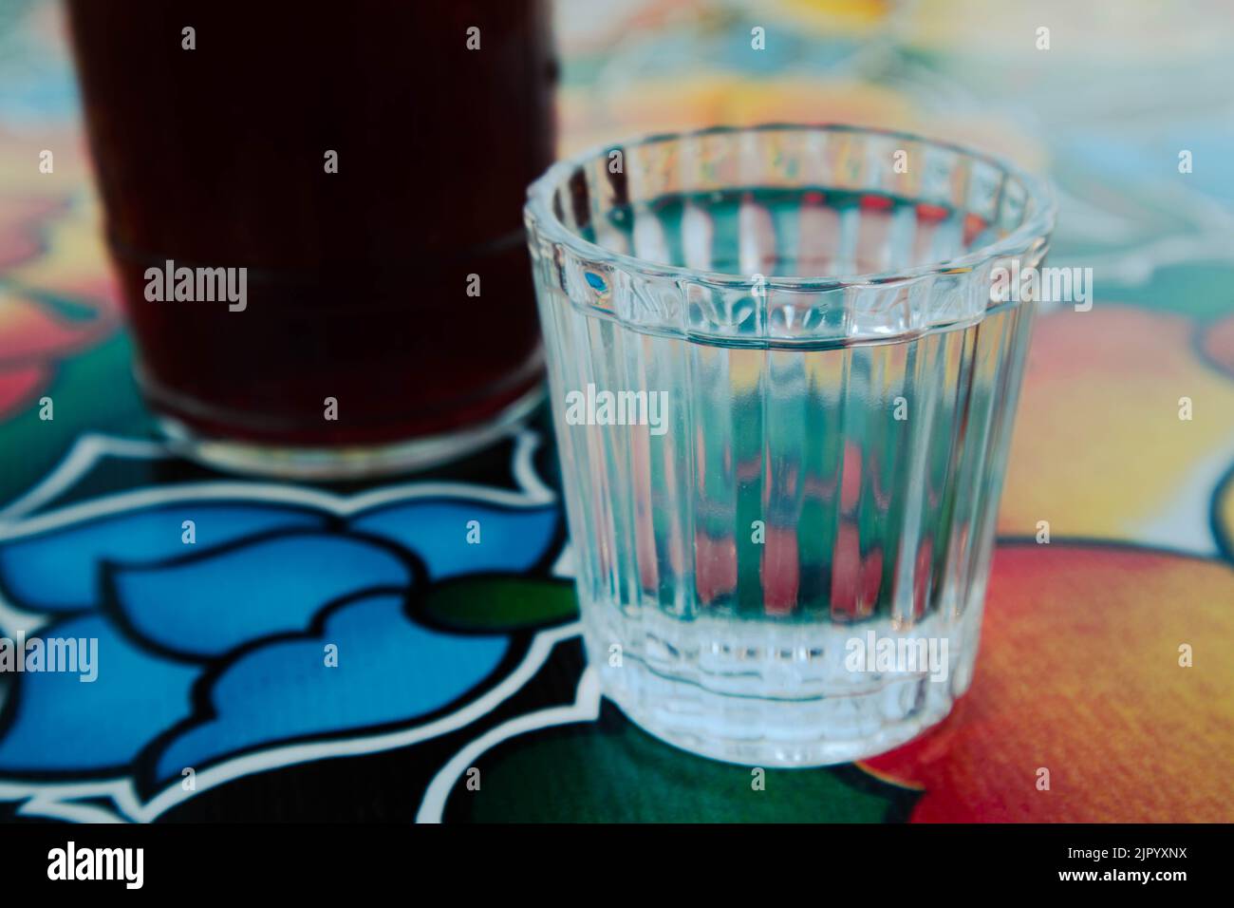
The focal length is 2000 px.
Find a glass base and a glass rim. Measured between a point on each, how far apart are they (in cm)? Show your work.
Glass base: at (773, 686), depth ≈ 22.4 cm
Glass rim: at (819, 282), depth ≈ 20.6 cm
Offset across the image ≈ 4.4 cm
Depth offset = 22.4 - 20.6 = 1.8 cm
Distance = sqrt(offset across the image^2 + depth offset^2) = sqrt(4.4^2 + 1.8^2) = 4.8 cm
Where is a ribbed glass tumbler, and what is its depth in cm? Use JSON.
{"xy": [782, 423], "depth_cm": 21.6}
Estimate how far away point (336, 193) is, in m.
0.276
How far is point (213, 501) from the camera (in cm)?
28.7
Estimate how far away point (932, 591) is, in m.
0.227
